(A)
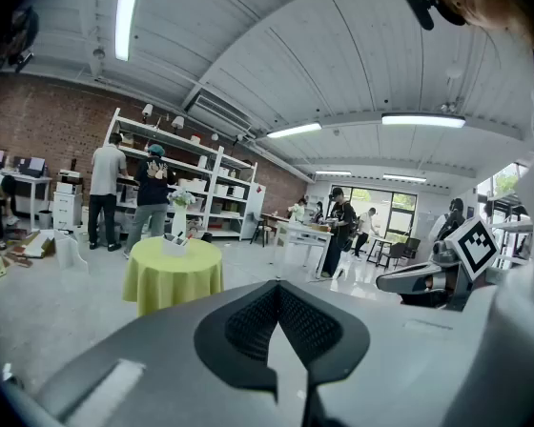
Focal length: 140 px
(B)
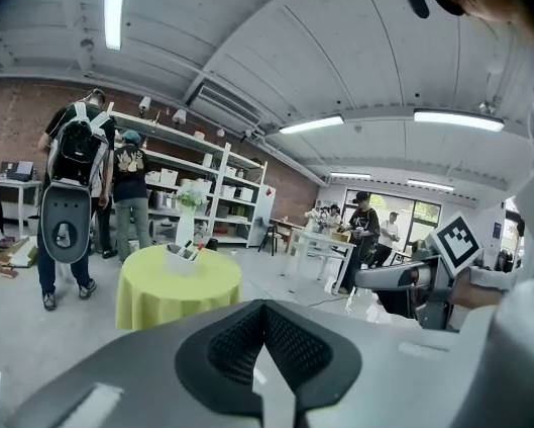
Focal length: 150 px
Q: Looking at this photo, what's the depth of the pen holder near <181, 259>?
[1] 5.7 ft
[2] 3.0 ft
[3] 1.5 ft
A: [3] 1.5 ft
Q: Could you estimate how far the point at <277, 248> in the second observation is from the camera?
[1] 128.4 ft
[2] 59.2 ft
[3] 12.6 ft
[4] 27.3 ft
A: [3] 12.6 ft
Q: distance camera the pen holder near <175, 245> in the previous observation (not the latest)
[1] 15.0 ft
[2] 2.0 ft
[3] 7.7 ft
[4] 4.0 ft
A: [2] 2.0 ft
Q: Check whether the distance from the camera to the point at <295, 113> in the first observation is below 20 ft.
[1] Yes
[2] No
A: [1] Yes
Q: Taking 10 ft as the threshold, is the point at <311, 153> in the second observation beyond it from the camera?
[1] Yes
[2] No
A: [1] Yes
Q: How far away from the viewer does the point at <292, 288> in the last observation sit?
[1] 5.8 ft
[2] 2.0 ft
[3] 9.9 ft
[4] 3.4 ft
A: [1] 5.8 ft
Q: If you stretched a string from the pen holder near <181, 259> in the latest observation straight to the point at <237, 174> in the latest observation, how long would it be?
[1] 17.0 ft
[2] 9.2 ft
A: [2] 9.2 ft
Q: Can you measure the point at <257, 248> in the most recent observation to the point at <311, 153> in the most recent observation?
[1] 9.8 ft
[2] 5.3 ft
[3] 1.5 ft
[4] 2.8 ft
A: [1] 9.8 ft
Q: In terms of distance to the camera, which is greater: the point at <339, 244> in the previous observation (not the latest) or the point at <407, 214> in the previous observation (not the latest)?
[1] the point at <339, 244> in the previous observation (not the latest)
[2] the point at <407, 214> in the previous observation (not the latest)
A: [2] the point at <407, 214> in the previous observation (not the latest)
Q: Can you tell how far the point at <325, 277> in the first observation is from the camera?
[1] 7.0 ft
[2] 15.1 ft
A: [1] 7.0 ft
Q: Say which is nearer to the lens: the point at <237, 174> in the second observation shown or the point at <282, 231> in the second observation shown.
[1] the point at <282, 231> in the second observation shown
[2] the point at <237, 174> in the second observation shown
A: [2] the point at <237, 174> in the second observation shown
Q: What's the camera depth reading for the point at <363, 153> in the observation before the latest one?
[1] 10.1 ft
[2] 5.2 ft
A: [1] 10.1 ft
